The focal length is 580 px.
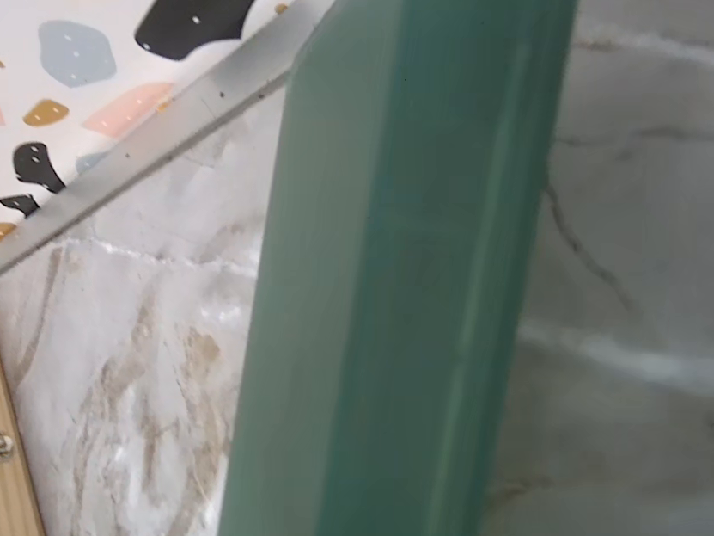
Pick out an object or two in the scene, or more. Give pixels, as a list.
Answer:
- pencil case (395, 293)

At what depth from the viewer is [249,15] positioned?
0.226 meters

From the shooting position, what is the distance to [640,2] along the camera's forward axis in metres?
0.126

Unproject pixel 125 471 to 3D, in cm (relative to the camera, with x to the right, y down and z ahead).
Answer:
(-9.1, 7.5, 20.9)

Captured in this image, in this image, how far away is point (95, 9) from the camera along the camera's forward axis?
212mm

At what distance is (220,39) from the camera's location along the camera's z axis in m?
0.234

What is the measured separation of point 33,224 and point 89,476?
0.173 metres

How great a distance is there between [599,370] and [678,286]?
0.018 meters

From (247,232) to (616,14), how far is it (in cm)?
10.6

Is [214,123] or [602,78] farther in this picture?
[214,123]

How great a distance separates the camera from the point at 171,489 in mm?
189

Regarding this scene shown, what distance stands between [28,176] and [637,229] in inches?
12.09

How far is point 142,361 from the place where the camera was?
21.3 centimetres

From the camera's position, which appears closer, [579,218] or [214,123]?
[579,218]

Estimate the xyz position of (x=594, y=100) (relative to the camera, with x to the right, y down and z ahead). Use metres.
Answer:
(0.043, -0.028, 0.128)

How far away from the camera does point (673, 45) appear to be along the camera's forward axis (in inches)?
4.78

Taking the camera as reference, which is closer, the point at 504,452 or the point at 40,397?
the point at 504,452

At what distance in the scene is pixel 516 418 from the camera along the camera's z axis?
12.3 centimetres
